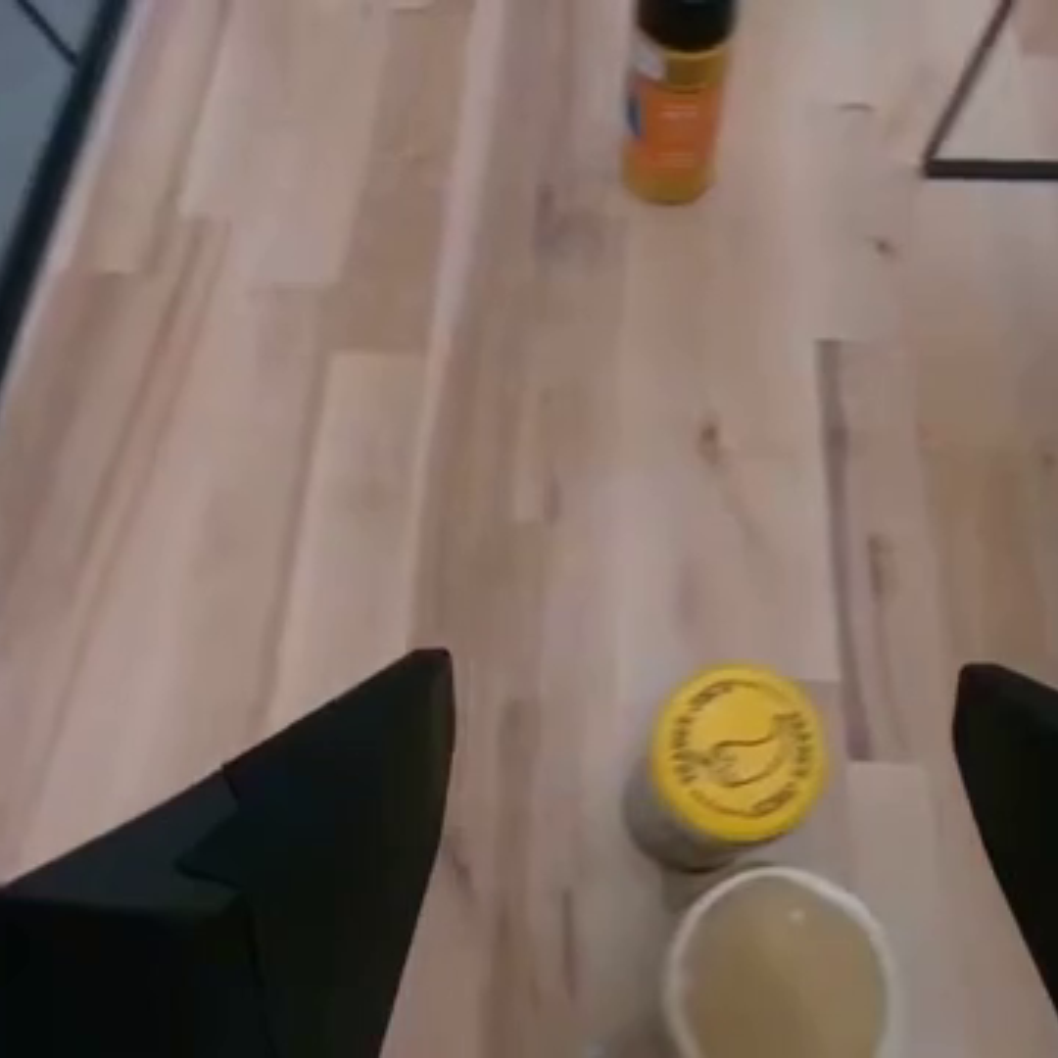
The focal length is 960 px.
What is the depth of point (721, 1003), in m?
0.23
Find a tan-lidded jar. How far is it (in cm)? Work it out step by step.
Location: (780, 971)
Endpoints: (665, 962), (894, 962)
Span in the image = 894 - 665 = 229 px
Real span ≈ 5.7 cm
Depth = focal length · real span / span in the image = 960 · 5.7 / 229 = 23.9 cm
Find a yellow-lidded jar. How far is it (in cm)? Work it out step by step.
Location: (730, 747)
Endpoints: (649, 737), (813, 809)
Span in the image = √((813 - 649)² + (809 - 737)²) = 179 px
Real span ≈ 4.8 cm
Depth = focal length · real span / span in the image = 960 · 4.8 / 179 = 25.7 cm
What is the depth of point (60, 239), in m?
0.45
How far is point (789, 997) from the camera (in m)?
0.23
